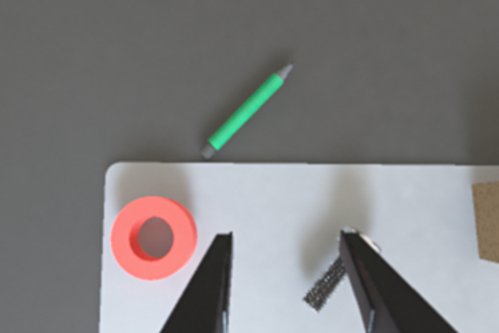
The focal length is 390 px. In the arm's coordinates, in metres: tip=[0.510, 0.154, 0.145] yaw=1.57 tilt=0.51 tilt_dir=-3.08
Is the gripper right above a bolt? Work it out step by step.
Bolt: pixel (331, 277)
Going straight down, the gripper lands at: (275, 220)
Error right in the picture ≈ 0.037 m
Error up in the picture ≈ -0.038 m
Picture right, in the arm's axes = (cos(yaw), sin(yaw)) = (cos(1.57), sin(1.57)) = (0.001, 1.000)
Picture up, in the arm's axes = (-sin(yaw), cos(yaw)) = (-1.000, 0.001)
Move = error right × picture right + error up × picture up = 0.037 × (0.001, 1.000) + (-0.038) × (-1.000, 0.001) = (0.038, 0.037) m
New position = tip + move = (0.510, 0.154) + (0.038, 0.037) = (0.548, 0.191) m
Distance to move = √(0.038² + 0.037²) = 0.053 m
Lined up (within 0.02 m)? 0.053 ≥ 0.02, so no
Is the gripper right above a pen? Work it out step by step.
Pen: pixel (245, 111)
Going straight down, the gripper lands at: (275, 220)
Error right in the picture ≈ -0.021 m
Error up in the picture ≈ 0.080 m
Picture right, in the arm's axes = (cos(yaw), sin(yaw)) = (cos(1.57), sin(1.57)) = (0.001, 1.000)
Picture up, in the arm's axes = (-sin(yaw), cos(yaw)) = (-1.000, 0.001)
Move = error right × picture right + error up × picture up = -0.021 × (0.001, 1.000) + 0.080 × (-1.000, 0.001) = (-0.080, -0.021) m
New position = tip + move = (0.510, 0.154) + (-0.080, -0.021) = (0.430, 0.133) m
Distance to move = √((-0.080)² + (-0.021)²) = 0.083 m
Lined up (within 0.02 m)? 0.083 ≥ 0.02, so no
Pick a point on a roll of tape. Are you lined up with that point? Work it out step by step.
Roll of tape: pixel (131, 246)
Going straight down, the gripper lands at: (275, 220)
Error right in the picture ≈ -0.101 m
Error up in the picture ≈ -0.017 m
Picture right, in the arm's axes = (cos(yaw), sin(yaw)) = (cos(1.57), sin(1.57)) = (0.001, 1.000)
Picture up, in the arm's axes = (-sin(yaw), cos(yaw)) = (-1.000, 0.001)
Move = error right × picture right + error up × picture up = -0.101 × (0.001, 1.000) + (-0.017) × (-1.000, 0.001) = (0.017, -0.101) m
New position = tip + move = (0.510, 0.154) + (0.017, -0.101) = (0.527, 0.053) m
Distance to move = √(0.017² + (-0.101)²) = 0.102 m
Lined up (within 0.02 m)? 0.102 ≥ 0.02, so no
